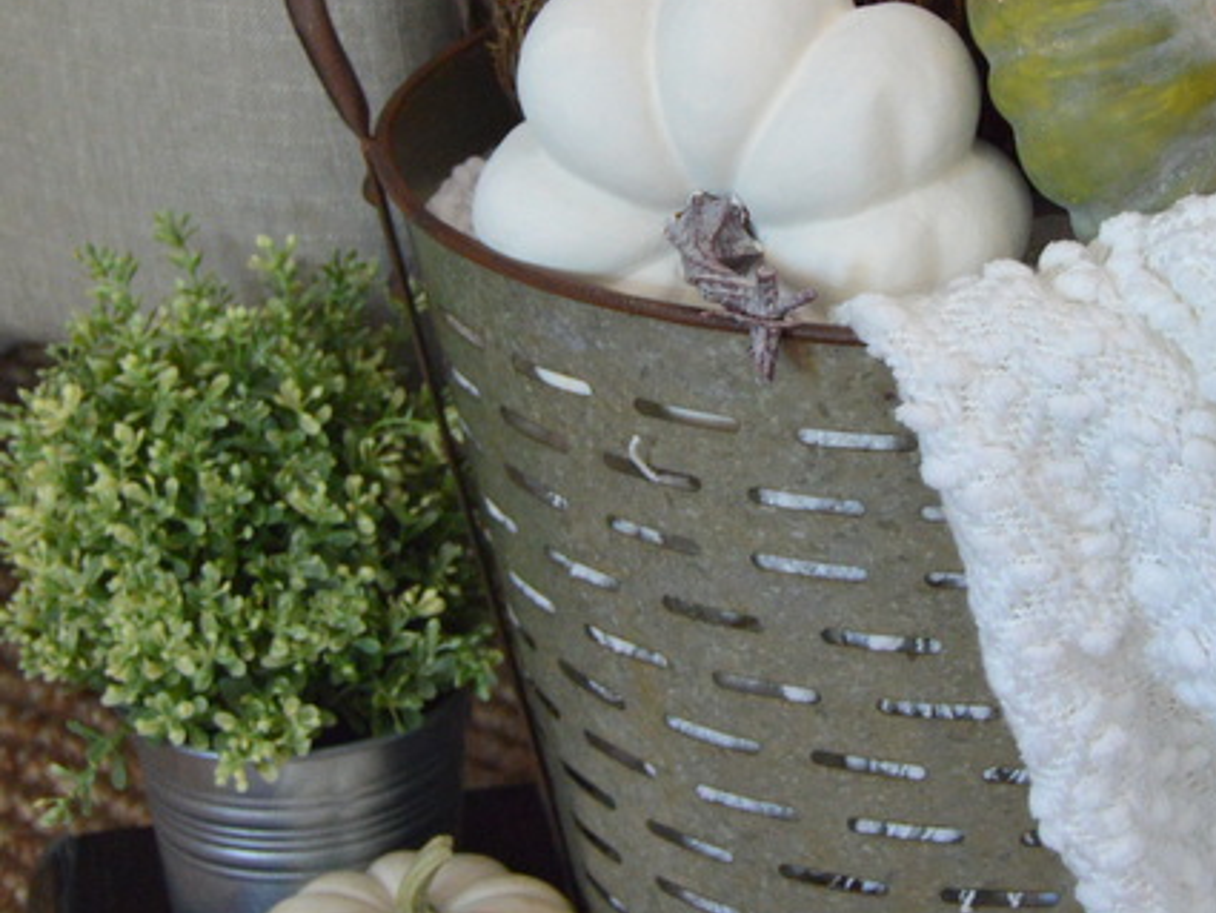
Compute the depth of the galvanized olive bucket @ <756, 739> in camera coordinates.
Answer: 36.0 in
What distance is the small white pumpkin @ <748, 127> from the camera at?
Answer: 34.9 in
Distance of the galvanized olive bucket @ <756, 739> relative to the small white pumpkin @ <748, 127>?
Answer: 6.5 in
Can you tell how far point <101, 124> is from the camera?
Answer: 45.5 in
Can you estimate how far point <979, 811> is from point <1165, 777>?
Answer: 2.3 in
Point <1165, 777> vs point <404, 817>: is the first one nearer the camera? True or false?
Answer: true
